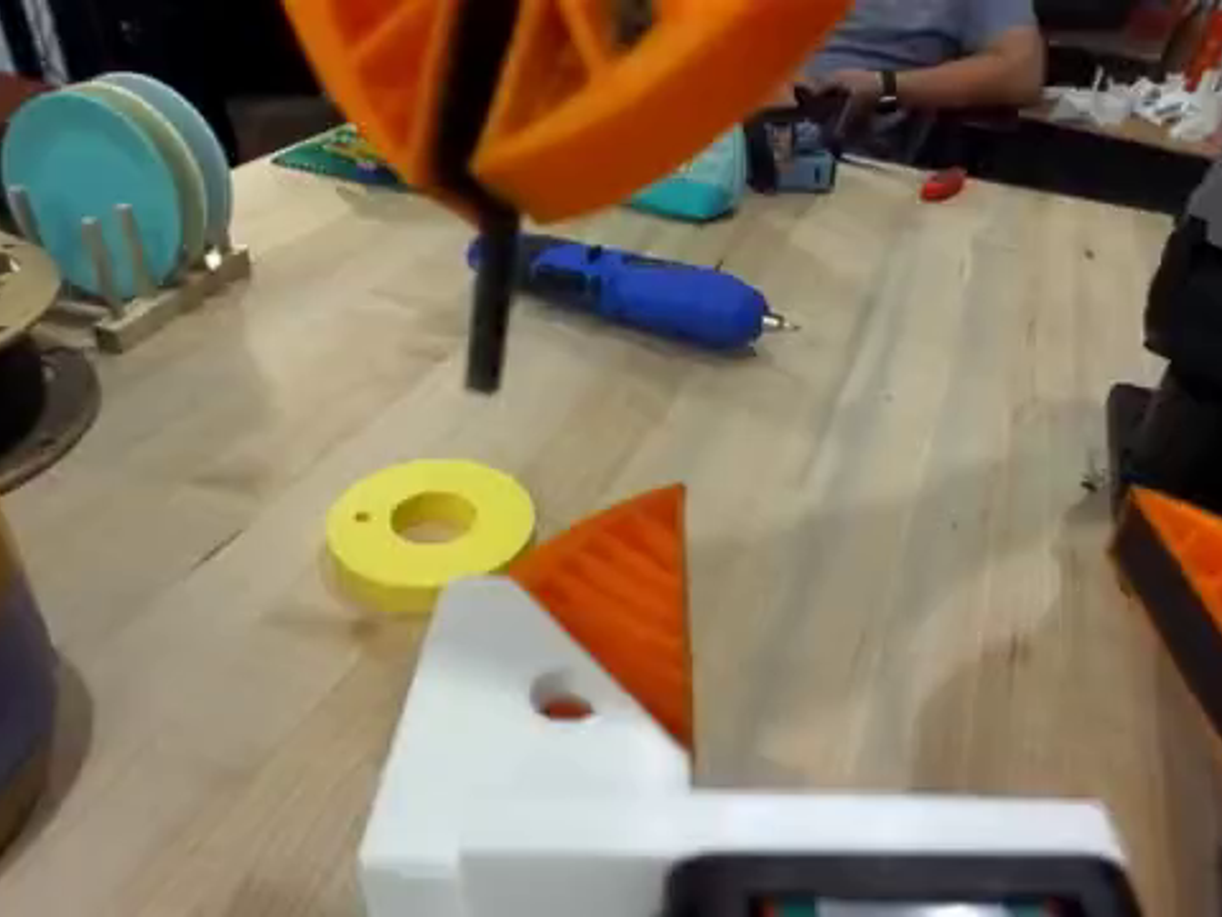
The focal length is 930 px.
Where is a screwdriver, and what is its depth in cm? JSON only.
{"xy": [688, 304], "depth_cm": 57.0}
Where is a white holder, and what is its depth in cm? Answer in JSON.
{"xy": [128, 314], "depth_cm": 53.6}
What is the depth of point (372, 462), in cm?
46.5
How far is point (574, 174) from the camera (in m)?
0.10
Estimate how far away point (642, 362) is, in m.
0.57
